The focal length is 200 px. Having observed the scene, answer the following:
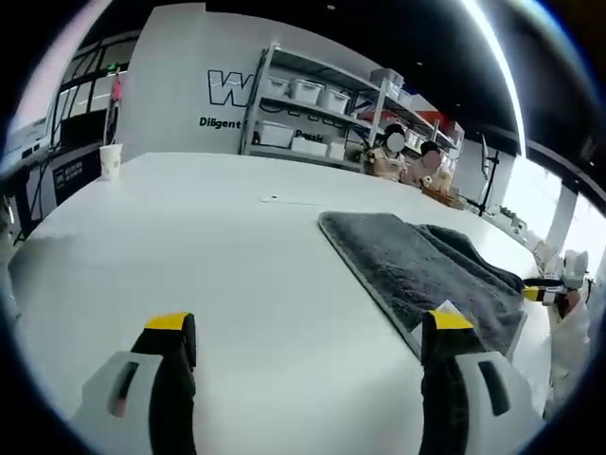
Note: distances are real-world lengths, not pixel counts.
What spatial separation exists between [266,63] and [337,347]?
216.2cm

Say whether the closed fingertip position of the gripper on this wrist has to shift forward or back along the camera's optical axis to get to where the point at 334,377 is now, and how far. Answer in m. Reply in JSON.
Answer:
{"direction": "back", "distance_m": 0.020}

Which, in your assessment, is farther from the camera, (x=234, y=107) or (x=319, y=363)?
(x=234, y=107)

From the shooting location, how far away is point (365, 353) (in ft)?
0.41

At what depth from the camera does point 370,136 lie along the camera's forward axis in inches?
90.70

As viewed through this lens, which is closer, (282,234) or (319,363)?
(319,363)

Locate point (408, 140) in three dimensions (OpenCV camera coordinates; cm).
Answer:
(164.9, -141.1, 272.6)

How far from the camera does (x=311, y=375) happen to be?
103 mm

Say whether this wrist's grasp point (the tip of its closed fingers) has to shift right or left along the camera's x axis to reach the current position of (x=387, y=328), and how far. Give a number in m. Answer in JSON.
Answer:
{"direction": "right", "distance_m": 0.075}

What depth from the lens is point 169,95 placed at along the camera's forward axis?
1.55 metres

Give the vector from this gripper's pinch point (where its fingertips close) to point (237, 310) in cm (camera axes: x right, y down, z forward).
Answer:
(-5.1, 1.3, 1.6)

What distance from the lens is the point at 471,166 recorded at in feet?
13.01

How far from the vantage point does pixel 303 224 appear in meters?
0.32

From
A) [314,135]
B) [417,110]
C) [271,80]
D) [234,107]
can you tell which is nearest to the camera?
[271,80]

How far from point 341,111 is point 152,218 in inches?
93.04

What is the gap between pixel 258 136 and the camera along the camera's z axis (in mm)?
2074

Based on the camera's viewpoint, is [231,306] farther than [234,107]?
No

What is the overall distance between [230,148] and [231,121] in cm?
34.9

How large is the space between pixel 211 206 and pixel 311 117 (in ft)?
8.89

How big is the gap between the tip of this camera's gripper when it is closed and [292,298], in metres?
0.05

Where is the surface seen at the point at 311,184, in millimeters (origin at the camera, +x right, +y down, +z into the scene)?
(15, -128, 581)

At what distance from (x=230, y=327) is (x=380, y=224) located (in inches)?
11.37

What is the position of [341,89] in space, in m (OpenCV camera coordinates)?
(0.520, -2.077, 2.461)

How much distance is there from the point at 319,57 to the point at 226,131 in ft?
5.58

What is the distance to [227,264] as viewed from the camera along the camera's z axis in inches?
7.30

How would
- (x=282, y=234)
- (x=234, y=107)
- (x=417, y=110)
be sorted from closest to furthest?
(x=282, y=234)
(x=234, y=107)
(x=417, y=110)

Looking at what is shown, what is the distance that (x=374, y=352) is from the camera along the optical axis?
4.98 inches
